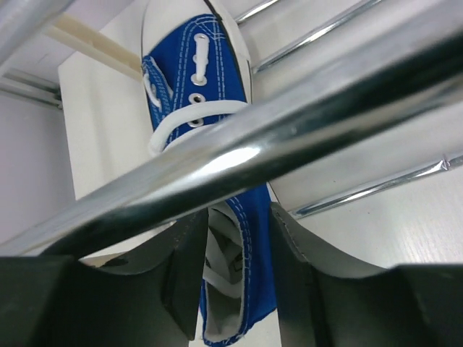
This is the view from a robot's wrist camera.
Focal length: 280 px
1. Which one's closer to the fingers, the rod @ <311, 37> or the blue sneaker @ <197, 77>? Reply in plain English.
The blue sneaker is nearest.
